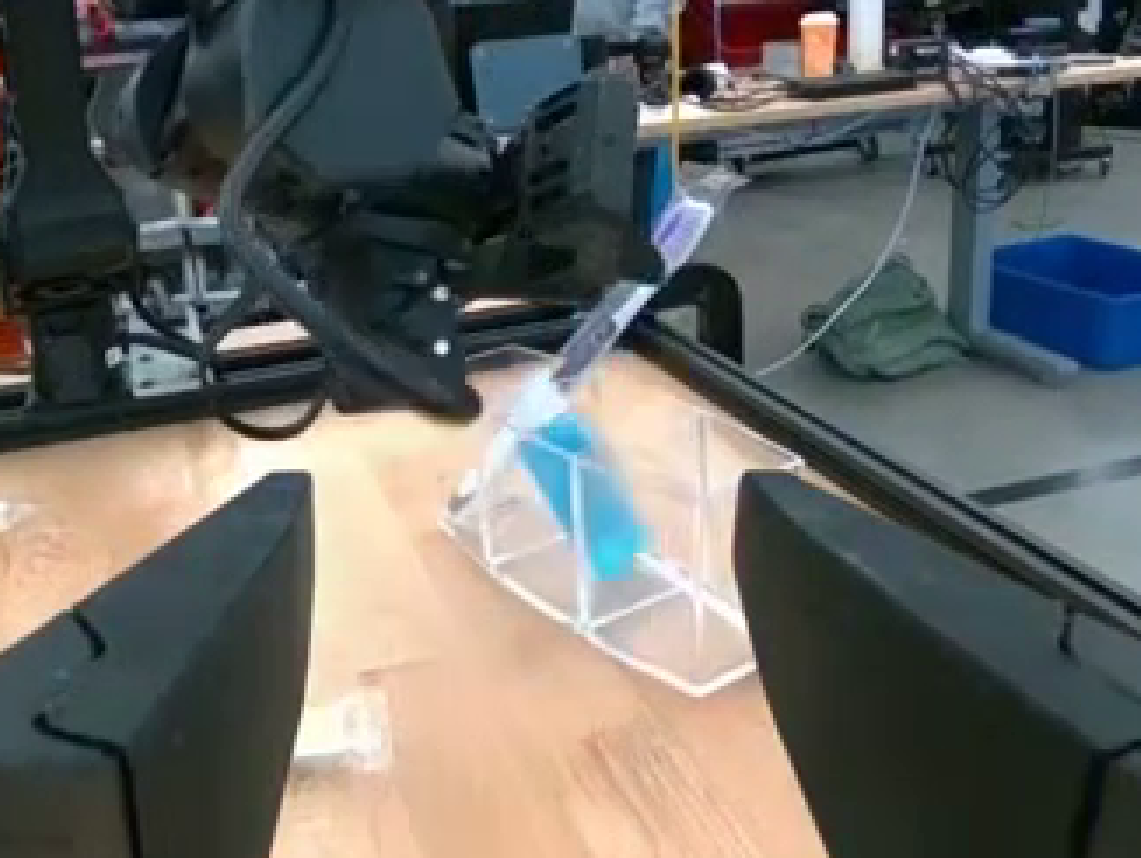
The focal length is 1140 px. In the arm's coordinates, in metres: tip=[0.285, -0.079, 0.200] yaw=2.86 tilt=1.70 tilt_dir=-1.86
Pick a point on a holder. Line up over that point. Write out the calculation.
Holder: at (593, 523)
Where the gripper would land: below the image
Gap right in the image ≈ 0.049 m
Gap up in the image ≈ 0.338 m
Image right, in the arm's axes = (cos(yaw), sin(yaw)) = (cos(2.86), sin(2.86)) = (-0.961, 0.278)
Image up, in the arm's axes = (-sin(yaw), cos(yaw)) = (-0.278, -0.961)
Move = gap right × image right + gap up × image up = 0.049 × (-0.961, 0.278) + 0.338 × (-0.278, -0.961) = (-0.141, -0.311) m
Goal = tip + move = (0.285, -0.079) + (-0.141, -0.311) = (0.144, -0.390) m
Length of the move = √((-0.141)² + (-0.311)²) = 0.341 m
Lined up before moving (within 0.02 m)? 0.341 ≥ 0.02, so no
